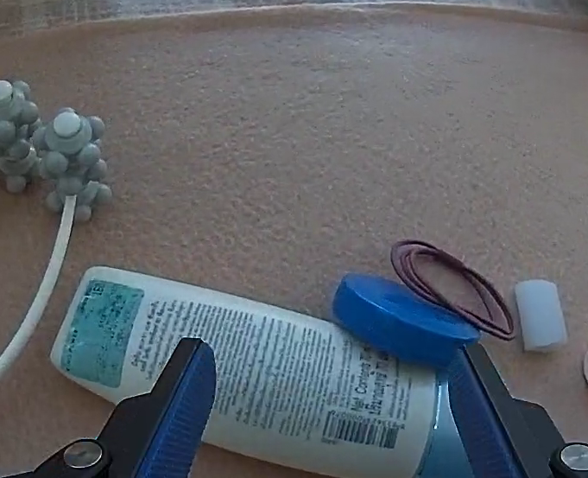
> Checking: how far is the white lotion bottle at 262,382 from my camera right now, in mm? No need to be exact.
147 millimetres
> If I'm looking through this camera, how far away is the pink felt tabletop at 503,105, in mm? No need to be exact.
268 millimetres
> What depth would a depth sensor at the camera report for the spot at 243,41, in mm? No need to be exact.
241 millimetres
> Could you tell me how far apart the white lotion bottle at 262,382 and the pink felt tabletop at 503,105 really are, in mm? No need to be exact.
207 millimetres
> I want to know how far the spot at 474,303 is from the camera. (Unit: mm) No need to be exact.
207 millimetres
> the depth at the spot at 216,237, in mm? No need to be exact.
193 millimetres
